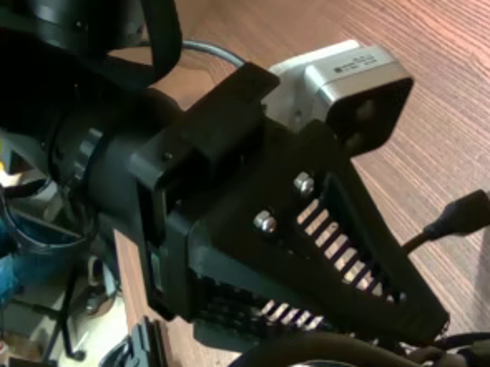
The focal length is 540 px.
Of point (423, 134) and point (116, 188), point (116, 188) is higher.
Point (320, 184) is 16.7 cm above the tabletop.
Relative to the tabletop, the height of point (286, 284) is 17.6 cm.
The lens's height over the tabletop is 28.4 cm.
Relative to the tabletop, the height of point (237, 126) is 19.9 cm.
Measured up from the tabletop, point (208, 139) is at 20.6 cm.
